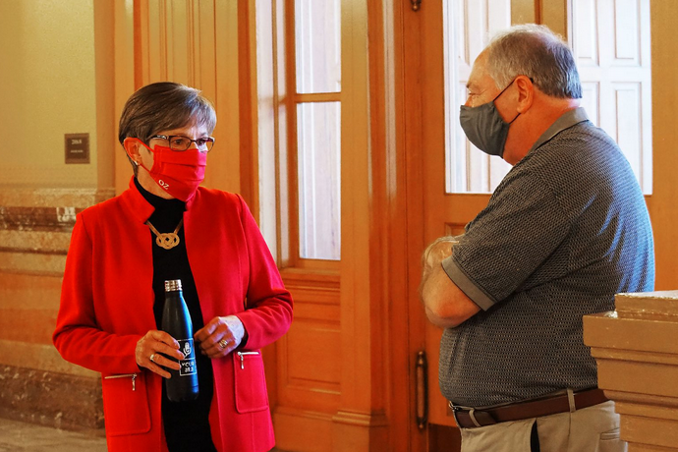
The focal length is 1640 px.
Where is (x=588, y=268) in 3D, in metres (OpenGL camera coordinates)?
(0.51, -0.09, -3.37)

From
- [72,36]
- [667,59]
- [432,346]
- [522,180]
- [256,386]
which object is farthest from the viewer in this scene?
[72,36]

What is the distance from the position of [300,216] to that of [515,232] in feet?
17.2

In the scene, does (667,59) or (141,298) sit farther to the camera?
(667,59)

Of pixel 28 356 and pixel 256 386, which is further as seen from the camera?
pixel 28 356

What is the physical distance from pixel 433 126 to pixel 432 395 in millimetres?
1267

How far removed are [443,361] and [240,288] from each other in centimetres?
67

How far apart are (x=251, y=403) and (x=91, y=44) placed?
18.1ft

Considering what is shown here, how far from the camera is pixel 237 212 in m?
4.25

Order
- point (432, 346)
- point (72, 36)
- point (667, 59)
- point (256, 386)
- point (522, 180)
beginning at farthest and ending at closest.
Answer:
point (72, 36), point (432, 346), point (667, 59), point (256, 386), point (522, 180)

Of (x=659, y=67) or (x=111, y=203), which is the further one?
(x=659, y=67)

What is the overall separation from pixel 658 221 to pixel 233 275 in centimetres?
266

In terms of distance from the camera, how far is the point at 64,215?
9.37 metres

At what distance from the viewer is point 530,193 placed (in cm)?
333

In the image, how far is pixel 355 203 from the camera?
7797mm

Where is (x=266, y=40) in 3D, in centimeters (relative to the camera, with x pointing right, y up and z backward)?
(-37, 95, -843)

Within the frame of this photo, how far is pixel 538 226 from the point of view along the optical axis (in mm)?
3302

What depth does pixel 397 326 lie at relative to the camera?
25.5ft

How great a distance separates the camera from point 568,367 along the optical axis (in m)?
3.38

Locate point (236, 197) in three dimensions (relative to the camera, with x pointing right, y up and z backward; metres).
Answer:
(-0.27, 0.07, -4.32)

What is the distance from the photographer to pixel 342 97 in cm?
785

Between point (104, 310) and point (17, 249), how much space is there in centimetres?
609

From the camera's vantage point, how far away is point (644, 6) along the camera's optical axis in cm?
639
